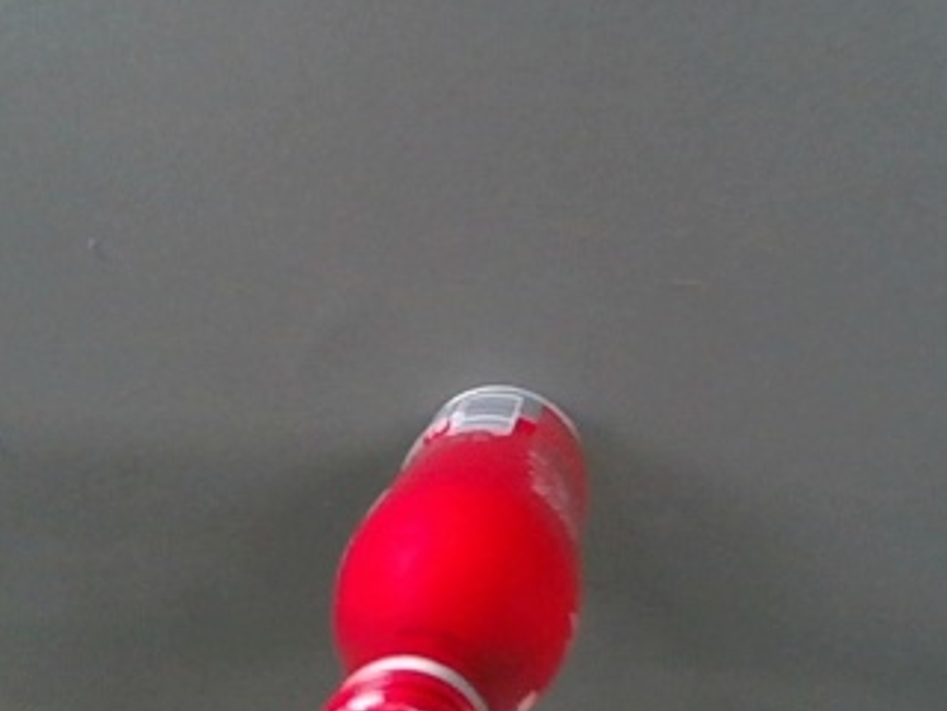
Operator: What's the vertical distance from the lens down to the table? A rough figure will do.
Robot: about 34 cm
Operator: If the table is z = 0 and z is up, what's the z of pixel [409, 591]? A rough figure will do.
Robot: about 14 cm
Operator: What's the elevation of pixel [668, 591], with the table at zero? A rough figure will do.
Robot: about 0 cm
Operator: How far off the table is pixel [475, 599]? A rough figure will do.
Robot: about 14 cm
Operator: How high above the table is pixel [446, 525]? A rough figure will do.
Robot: about 12 cm
